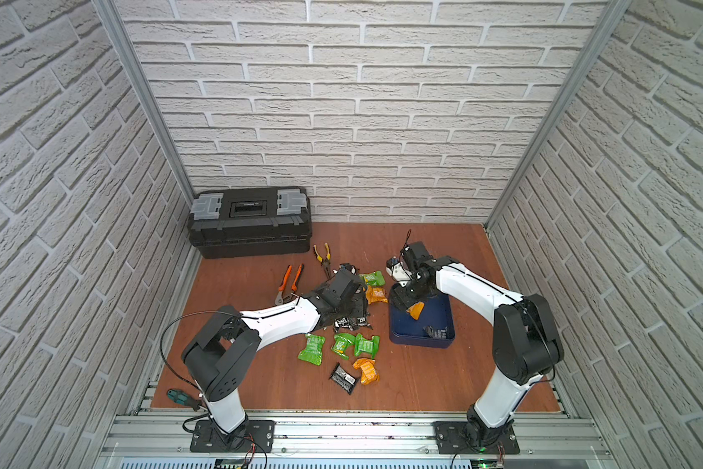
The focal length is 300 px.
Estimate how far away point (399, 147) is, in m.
1.014
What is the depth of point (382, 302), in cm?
100.1
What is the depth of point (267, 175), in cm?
109.9
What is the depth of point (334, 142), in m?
1.000
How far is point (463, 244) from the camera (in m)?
1.182
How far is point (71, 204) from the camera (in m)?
0.628
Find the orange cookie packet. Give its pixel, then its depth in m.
(368, 373), 0.843 m
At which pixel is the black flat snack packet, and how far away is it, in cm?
(342, 378), 83.3 cm
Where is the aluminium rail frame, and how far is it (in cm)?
(351, 455), 73.6 cm
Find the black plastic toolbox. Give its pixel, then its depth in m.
(241, 222), 0.994 m
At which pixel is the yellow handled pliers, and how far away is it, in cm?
(329, 254), 111.6 cm
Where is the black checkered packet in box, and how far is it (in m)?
(440, 333), 0.911 m
